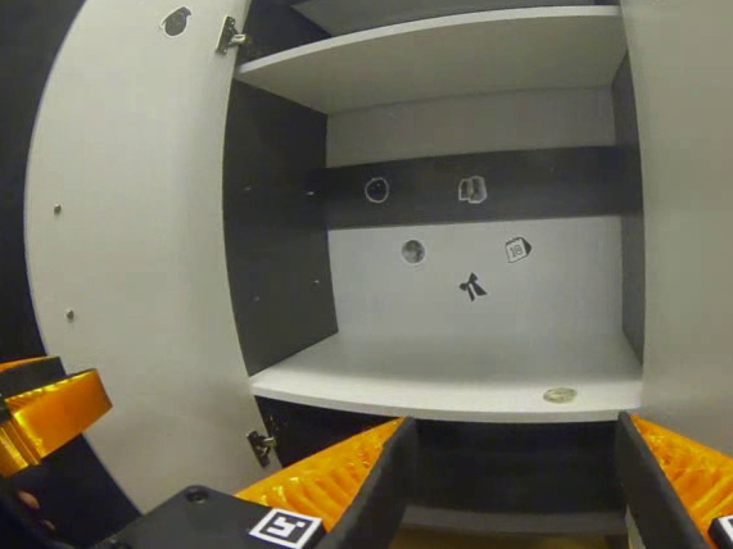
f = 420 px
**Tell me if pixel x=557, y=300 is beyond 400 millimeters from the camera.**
yes

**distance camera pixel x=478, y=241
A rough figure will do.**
622 millimeters

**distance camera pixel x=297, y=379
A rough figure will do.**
523 millimeters

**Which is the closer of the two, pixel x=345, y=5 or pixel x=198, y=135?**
pixel x=198, y=135

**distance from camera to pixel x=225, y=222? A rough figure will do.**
500 millimeters

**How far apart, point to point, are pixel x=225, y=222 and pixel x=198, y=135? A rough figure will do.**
126 millimeters

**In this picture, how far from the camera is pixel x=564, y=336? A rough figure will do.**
559 millimeters

